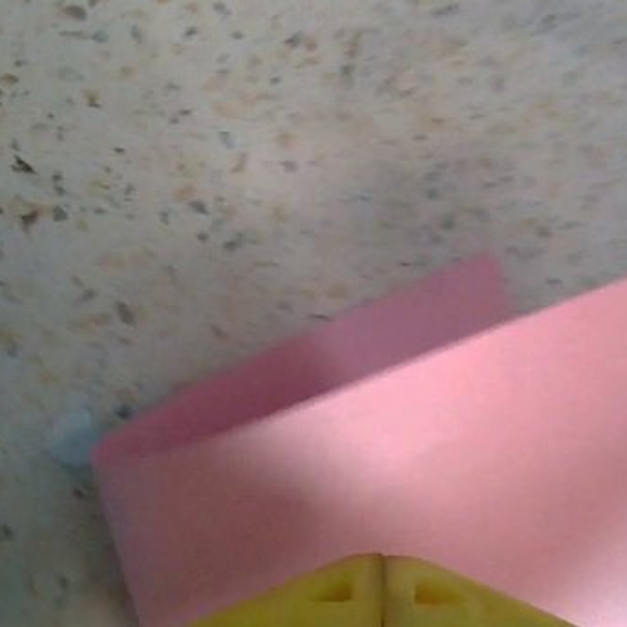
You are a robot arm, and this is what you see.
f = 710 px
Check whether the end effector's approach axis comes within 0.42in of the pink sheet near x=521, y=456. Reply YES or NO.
NO
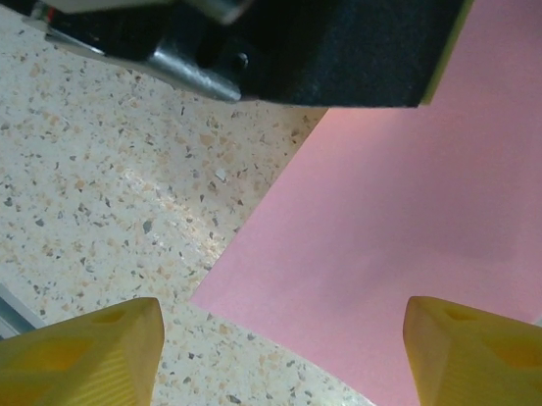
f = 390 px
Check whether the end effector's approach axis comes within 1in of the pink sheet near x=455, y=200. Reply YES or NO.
NO
